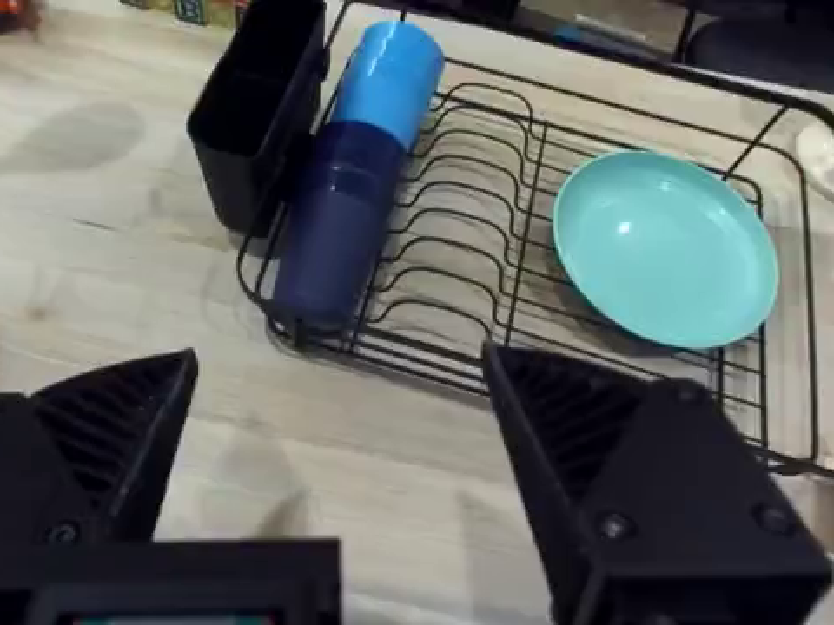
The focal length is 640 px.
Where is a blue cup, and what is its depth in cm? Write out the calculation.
Location: (395, 70)
Endpoints: (349, 63), (432, 95)
Size in the image = sqrt((432 - 349)^2 + (95 - 63)^2) = 89 px
True size: about 6.9 cm
Distance from the camera = focal length * true size / size in the image = 640 * 6.9 / 89 = 49.6 cm
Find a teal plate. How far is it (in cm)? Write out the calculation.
Location: (664, 249)
Endpoints: (566, 180), (764, 318)
Size in the image = sqrt((764 - 566)^2 + (318 - 180)^2) = 241 px
True size: about 17.6 cm
Distance from the camera = focal length * true size / size in the image = 640 * 17.6 / 241 = 46.7 cm
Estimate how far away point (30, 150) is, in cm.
53.7
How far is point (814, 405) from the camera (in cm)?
45.0
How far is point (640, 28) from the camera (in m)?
1.762
